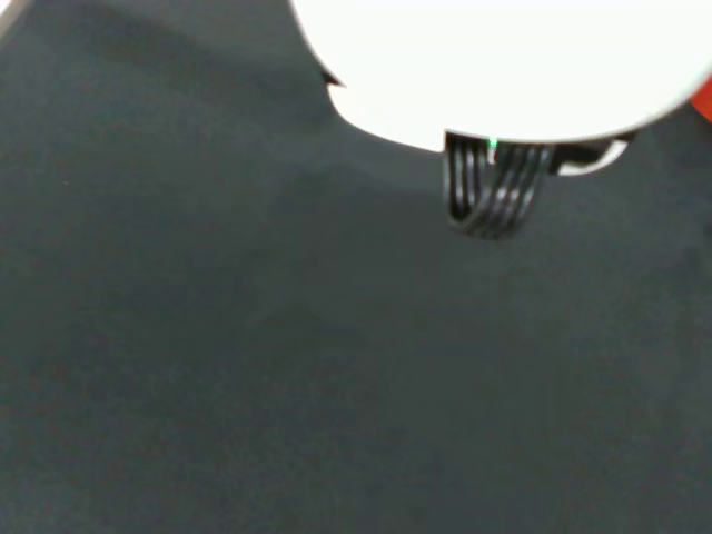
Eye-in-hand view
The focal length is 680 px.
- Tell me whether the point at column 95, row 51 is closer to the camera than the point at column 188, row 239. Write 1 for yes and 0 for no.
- 0
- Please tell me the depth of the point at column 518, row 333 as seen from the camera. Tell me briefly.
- 37.4 centimetres.
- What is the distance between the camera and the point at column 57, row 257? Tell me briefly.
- Roughly 40.6 centimetres.
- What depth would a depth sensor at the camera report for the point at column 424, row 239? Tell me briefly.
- About 40.1 centimetres from the camera.
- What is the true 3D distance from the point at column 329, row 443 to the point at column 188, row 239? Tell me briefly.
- Around 15.1 centimetres, point to point.
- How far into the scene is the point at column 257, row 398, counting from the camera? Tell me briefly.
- Roughly 36.5 centimetres.
